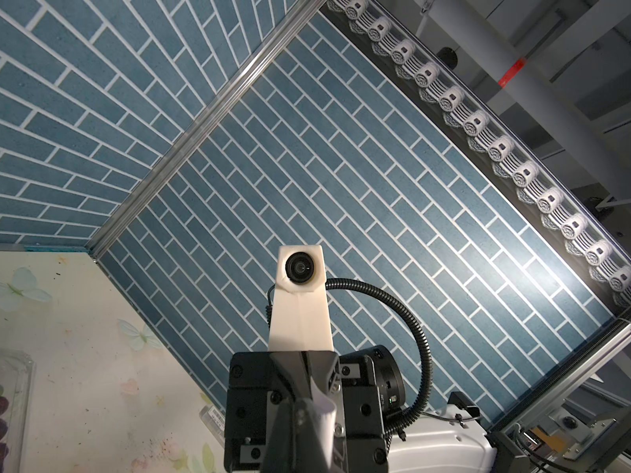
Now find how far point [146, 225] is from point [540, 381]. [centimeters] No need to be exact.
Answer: About 106 cm.
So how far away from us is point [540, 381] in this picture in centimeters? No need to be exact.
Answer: About 67 cm.
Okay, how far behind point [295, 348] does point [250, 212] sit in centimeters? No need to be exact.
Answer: About 52 cm.
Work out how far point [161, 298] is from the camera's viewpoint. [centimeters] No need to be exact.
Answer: About 67 cm.
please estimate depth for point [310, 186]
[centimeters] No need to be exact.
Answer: About 70 cm.
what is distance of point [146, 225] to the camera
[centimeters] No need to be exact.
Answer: About 69 cm.
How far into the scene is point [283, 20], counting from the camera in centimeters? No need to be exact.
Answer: About 70 cm.
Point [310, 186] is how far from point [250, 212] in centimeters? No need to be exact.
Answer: About 17 cm.
